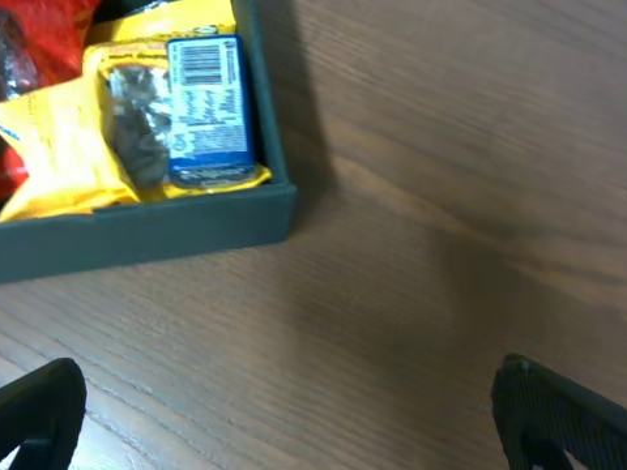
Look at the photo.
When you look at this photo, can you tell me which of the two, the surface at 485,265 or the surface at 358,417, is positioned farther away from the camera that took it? The surface at 485,265
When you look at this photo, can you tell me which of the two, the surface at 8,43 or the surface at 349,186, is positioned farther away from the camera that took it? The surface at 349,186
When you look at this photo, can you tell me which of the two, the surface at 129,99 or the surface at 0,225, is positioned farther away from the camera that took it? The surface at 129,99
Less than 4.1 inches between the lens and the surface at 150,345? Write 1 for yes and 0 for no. 0
